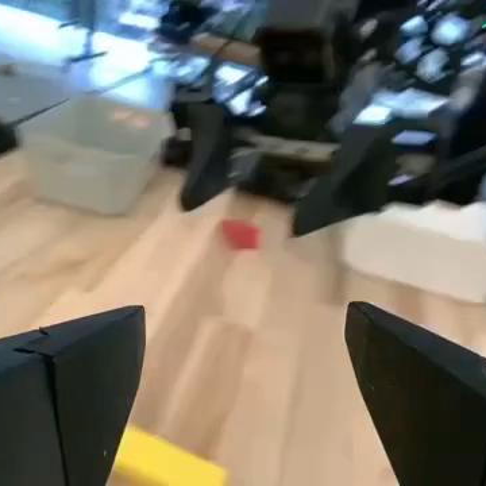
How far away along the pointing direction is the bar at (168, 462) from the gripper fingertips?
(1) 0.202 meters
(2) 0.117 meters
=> 2
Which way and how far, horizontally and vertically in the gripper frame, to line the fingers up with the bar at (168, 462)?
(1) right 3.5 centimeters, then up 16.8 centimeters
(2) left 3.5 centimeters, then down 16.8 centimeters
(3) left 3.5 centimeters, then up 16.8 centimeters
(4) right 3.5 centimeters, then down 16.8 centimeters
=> 2
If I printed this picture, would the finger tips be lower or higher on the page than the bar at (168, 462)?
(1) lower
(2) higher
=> 2
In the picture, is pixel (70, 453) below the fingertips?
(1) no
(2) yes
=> 2
